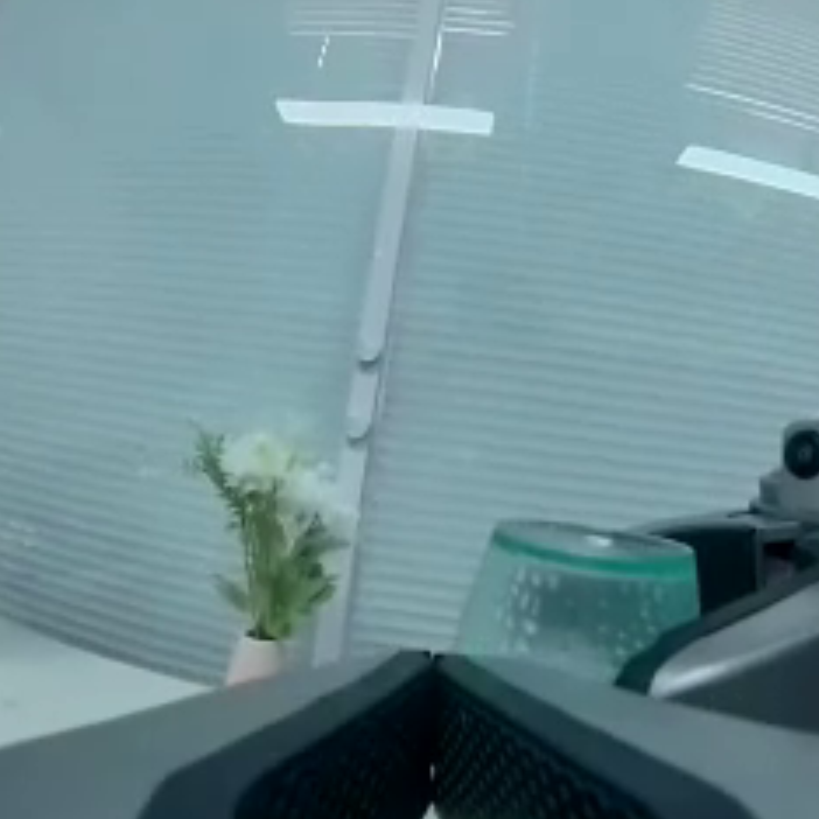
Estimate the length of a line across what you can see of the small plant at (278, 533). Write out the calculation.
Actual span ≈ 17.2 cm
Edge pixels: (256, 437), (300, 624)
Span in pixels = √((300 - 256)² + (624 - 437)²) = 192 px
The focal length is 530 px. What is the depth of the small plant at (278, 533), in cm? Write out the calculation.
Distance from the camera = focal length · actual span / span in pixels = 530 · 17.2 / 192 = 47.5 cm
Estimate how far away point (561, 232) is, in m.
0.682
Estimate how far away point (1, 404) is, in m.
0.681
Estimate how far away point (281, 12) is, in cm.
74.6
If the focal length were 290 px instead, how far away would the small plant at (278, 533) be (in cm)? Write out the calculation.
Distance from the camera = focal length · actual span / span in pixels = 290 · 17.2 / 192 = 26.0 cm
